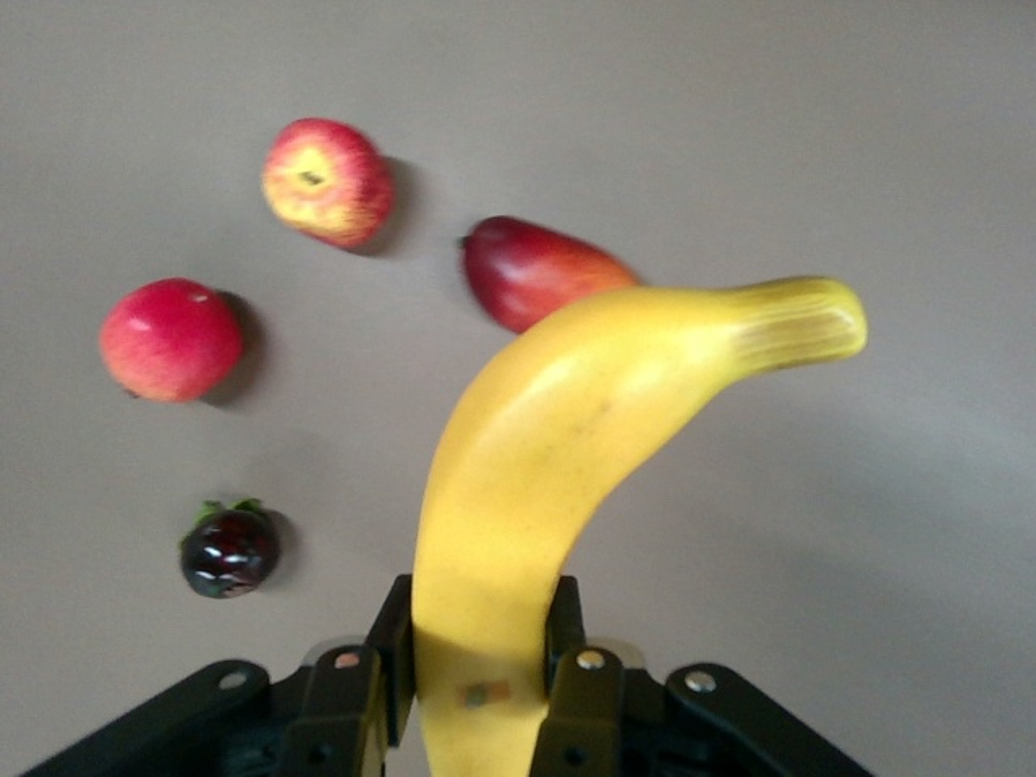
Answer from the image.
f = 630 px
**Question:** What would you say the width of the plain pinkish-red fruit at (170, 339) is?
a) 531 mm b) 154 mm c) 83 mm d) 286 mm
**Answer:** c

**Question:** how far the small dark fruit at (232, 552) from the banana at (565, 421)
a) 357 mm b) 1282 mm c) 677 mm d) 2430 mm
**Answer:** a

